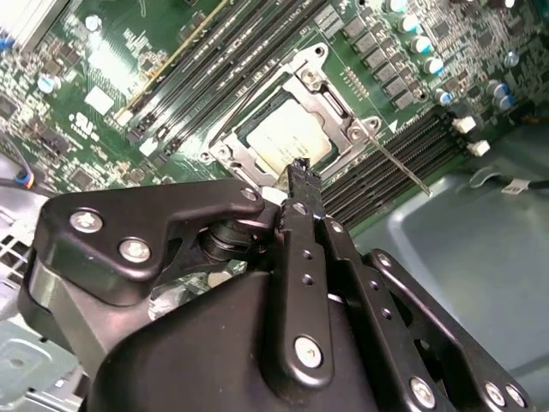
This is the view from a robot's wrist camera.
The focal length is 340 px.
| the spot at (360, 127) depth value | 20.9cm |
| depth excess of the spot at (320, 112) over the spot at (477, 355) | 11.2cm |
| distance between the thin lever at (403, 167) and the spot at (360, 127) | 4.4cm |
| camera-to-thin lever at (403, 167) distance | 22.6cm |
